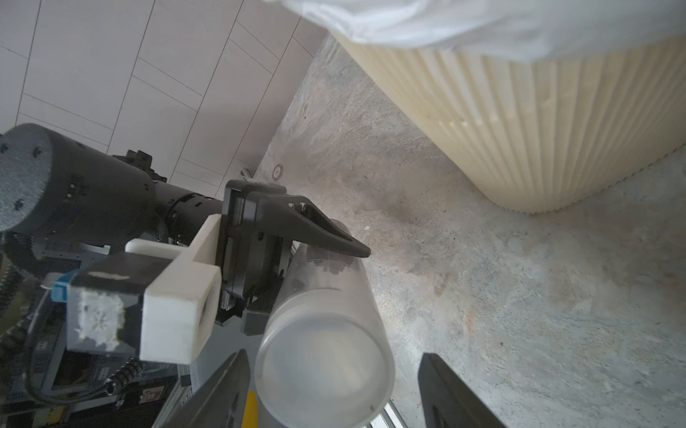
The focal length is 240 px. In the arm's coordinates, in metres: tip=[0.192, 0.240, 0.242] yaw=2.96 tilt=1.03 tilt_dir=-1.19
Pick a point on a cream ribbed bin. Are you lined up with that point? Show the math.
Cream ribbed bin: pixel (546, 131)
Going straight down, the gripper lands at: (338, 363)
Error right in the picture ≈ 0.083 m
Error up in the picture ≈ 0.089 m
Picture right, in the arm's axes = (cos(yaw), sin(yaw)) = (cos(2.96), sin(2.96)) = (-0.984, 0.181)
Picture up, in the arm's axes = (-sin(yaw), cos(yaw)) = (-0.181, -0.984)
Move = error right · picture right + error up · picture up = 0.083 · (-0.984, 0.181) + 0.089 · (-0.181, -0.984) = (-0.098, -0.073) m
Goal = tip + move = (0.192, 0.240) + (-0.098, -0.073) = (0.094, 0.167) m
Distance to move = √((-0.098)² + (-0.073)²) = 0.122 m
Lined up (within 0.02 m)? 0.122 ≥ 0.02, so no
